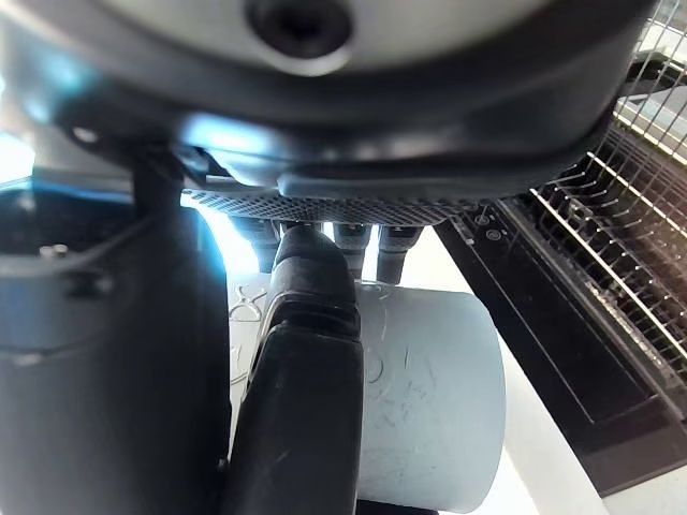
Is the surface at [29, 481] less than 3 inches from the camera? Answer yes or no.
yes
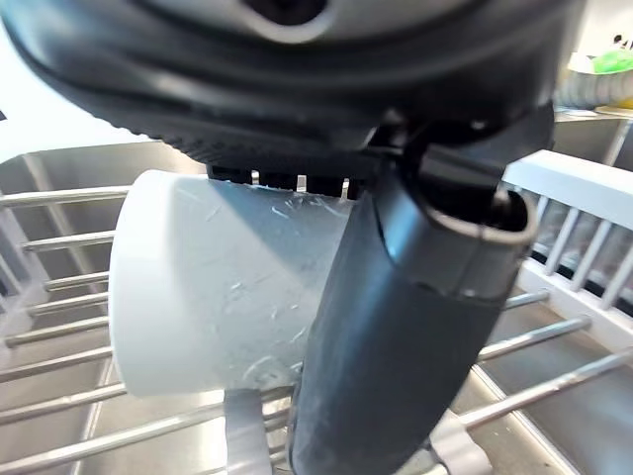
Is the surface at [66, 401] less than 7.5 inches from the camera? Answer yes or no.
yes
